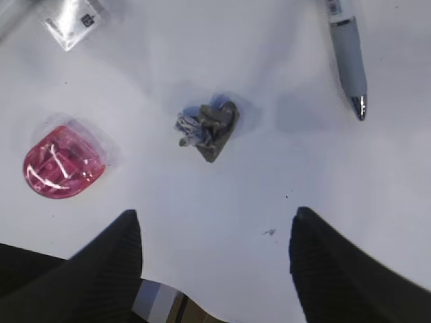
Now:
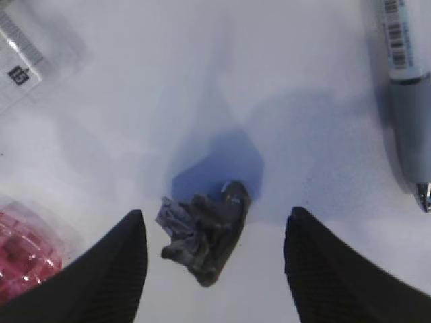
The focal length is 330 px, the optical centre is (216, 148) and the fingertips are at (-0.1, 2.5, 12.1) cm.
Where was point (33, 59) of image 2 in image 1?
[97, 9]
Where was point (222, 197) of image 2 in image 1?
[220, 109]
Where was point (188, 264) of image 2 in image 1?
[197, 145]
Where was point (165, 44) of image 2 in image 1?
out of view
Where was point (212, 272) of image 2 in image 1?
[213, 149]
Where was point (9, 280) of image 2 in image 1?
[71, 173]
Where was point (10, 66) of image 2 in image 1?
[82, 14]
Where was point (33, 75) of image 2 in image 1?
[97, 20]
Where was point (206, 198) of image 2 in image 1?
[209, 107]
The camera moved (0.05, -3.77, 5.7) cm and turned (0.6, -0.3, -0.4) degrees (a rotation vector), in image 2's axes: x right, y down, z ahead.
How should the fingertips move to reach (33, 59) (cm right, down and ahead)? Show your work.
In image 1: (97, 9)
Lens distortion: small
Corrected for the turn = (97, 9) rotated by (-0.6, 0.3, 0.4) degrees = (100, 12)
Disparity in x = 100 − 33 = 67 px
Pixels from centre = 100 − 216 = -116 px
Depth = (focal length × move right − pixels from centre × move ahead) / disparity = (330 × 0.05 − (-116) × 5.7) / 67 = (16.5 − (-661.2)) / 67 = 677.7 / 67 = 10.1 cm
Right of the camera = (x − centre x) × depth / focal length = (33 − 216) × 10.1 / 330 = -5.6 cm
Down from the camera = (y − centre y) × depth / focal length = (59 − 148) × 10.1 / 330 = -2.7 cm
Offset = (right, down, depth) − fingertips = (-5.6, -2.7, 10.1) − (-0.1, 2.5, 12.1) = (-5.5, -5.2, -2.0) cm
If I closed now, would that point be between the fingertips? no
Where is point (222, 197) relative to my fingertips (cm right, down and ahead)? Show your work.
In image 1: (220, 109)
Lens distortion: small
Corrected for the turn = (220, 109) rotated by (-0.6, 0.3, 0.4) degrees = (222, 113)
Disparity in y = 113 − 197 = -84 px
Pixels from centre = 113 − 148 = -35 px
Depth = (focal length × move down − pixels from centre × move ahead) / disparity = (330 × (-3.77) − (-35) × 5.7) / (-84) = (-1244.1 − (-199.5)) / (-84) = -1044.6 / (-84) = 12.4 cm
Right of the camera = (x − centre x) × depth / focal length = (222 − 216) × 12.4 / 330 = 0.2 cm
Down from the camera = (y − centre y) × depth / focal length = (197 − 148) × 12.4 / 330 = 1.8 cm
Offset = (right, down, depth) − fingertips = (0.2, 1.8, 12.4) − (-0.1, 2.5, 12.1) = (0.3, -0.7, 0.3) cm
If I closed now, would that point be between the fingertips? maybe
